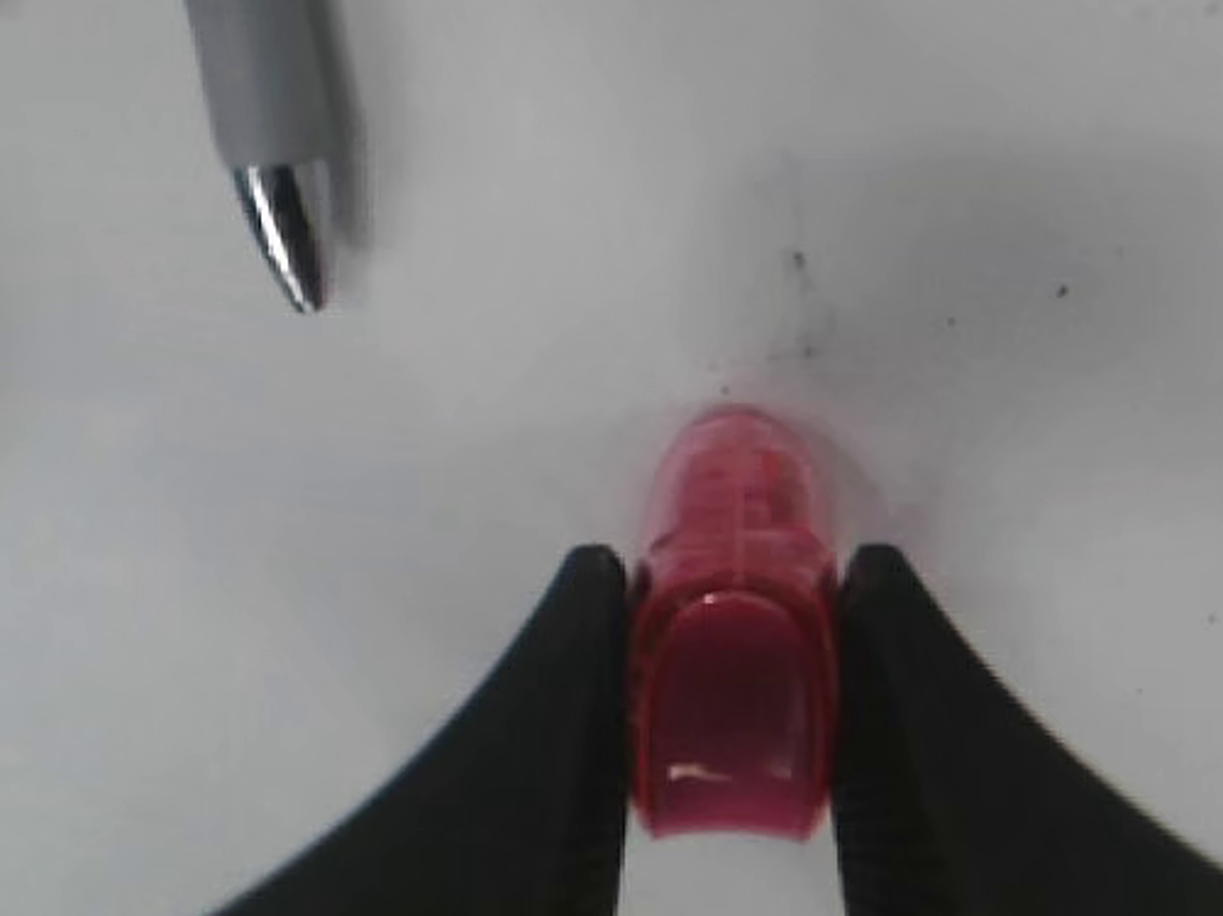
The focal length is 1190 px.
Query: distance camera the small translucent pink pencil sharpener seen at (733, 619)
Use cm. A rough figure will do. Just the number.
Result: 10
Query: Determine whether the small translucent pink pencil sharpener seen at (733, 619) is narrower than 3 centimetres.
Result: yes
